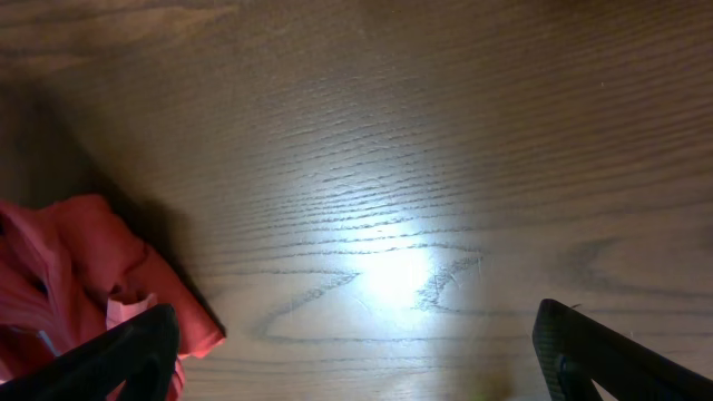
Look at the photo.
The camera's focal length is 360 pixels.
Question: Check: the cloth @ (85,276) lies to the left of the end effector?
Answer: yes

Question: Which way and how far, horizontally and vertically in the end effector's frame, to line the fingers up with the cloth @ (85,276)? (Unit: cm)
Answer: You'd move 18.1 cm to the left and 7.6 cm down.

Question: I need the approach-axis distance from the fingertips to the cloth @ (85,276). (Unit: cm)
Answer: 12.4 cm from the fingertips.

